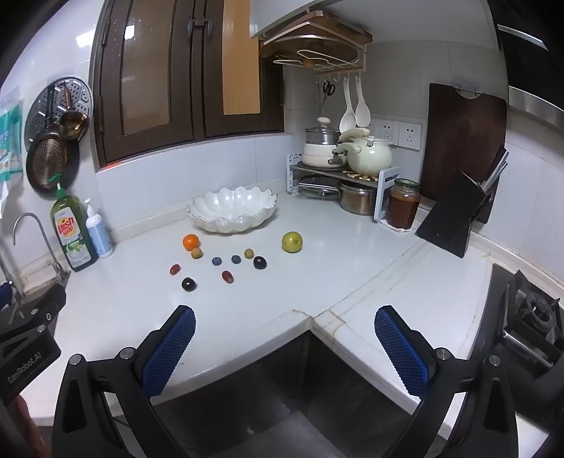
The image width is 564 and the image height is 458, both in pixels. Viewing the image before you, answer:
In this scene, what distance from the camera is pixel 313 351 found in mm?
386

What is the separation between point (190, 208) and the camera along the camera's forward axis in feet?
2.072

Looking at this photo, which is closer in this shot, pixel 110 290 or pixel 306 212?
pixel 110 290

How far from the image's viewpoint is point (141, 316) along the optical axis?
331mm

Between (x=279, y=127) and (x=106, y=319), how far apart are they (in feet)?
3.022

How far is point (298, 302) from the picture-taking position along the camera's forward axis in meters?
0.379

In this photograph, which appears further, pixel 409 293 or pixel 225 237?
pixel 225 237

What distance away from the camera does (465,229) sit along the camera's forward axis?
0.429m

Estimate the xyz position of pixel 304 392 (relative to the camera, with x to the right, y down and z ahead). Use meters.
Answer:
(0.062, 0.474, 0.565)

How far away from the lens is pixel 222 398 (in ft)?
1.026

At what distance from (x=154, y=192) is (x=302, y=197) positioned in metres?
0.560

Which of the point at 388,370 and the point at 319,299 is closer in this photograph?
the point at 388,370

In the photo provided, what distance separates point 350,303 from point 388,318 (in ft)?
0.975

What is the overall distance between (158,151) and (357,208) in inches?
27.85

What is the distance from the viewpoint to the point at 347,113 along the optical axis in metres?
0.649

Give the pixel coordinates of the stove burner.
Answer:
(535, 313)

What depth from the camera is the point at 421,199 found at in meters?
0.637

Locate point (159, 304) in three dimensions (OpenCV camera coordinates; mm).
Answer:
(-247, 122, 364)
